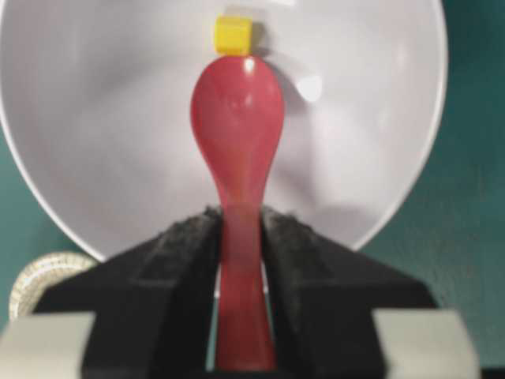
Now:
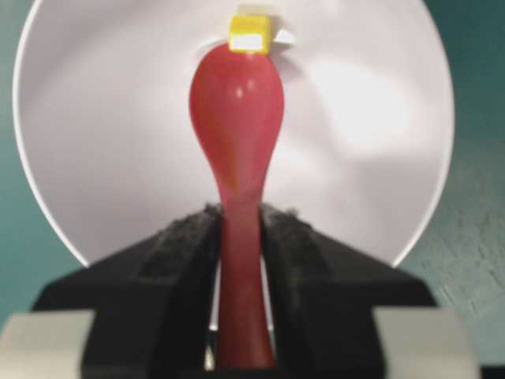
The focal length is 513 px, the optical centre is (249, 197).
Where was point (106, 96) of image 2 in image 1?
[91, 24]
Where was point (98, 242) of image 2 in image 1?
[48, 168]
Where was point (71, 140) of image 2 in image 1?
[44, 55]
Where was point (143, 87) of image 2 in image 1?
[130, 27]
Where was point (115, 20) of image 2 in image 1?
out of view
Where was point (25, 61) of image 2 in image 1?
out of view
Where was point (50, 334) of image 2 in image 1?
on the gripper
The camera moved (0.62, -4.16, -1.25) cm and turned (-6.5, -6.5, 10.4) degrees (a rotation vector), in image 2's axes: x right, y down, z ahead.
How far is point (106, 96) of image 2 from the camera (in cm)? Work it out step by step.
In image 1: (91, 24)
Lens distortion: small
With the camera's turn undone = (91, 24) rotated by (6.5, 6.5, -10.4) degrees = (113, -10)
Disparity in y = -10 − 96 = -106 px
Pixels from centre = -10 − 197 = -207 px
Depth = (focal length × move down − pixels from centre × move ahead) / disparity = (513 × (-4.16) − (-207) × (-1.25)) / (-106) = (-2134.08 − 258.75) / (-106) = -2392.83 / (-106) = 22.6 cm
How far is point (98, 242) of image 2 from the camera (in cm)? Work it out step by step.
In image 1: (48, 168)
Lens distortion: small
With the camera's turn undone = (48, 168) rotated by (6.5, 6.5, -10.4) degrees = (104, 142)
Disparity in y = 142 − 242 = -100 px
Pixels from centre = 142 − 197 = -55 px
Depth = (focal length × move down − pixels from centre × move ahead) / disparity = (513 × (-4.16) − (-55) × (-1.25)) / (-100) = (-2134.08 − 68.75) / (-100) = -2202.83 / (-100) = 22.0 cm
